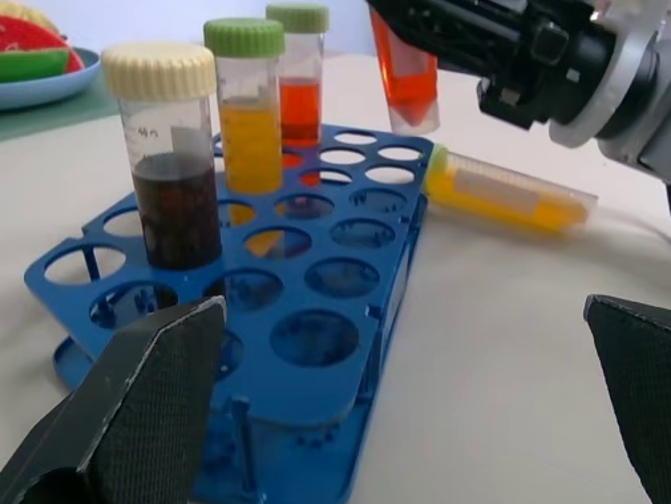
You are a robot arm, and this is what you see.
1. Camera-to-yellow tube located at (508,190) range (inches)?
13 inches.
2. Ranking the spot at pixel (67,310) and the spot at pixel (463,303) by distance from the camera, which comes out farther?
The spot at pixel (463,303).
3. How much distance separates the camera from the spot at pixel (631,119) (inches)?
10 inches.
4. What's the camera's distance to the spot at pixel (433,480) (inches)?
7 inches.
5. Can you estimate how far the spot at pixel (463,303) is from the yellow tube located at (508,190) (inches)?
4 inches.
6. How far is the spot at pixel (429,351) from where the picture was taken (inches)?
9 inches.
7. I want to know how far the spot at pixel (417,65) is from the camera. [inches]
11 inches.
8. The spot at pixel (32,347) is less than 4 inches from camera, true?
Nope.
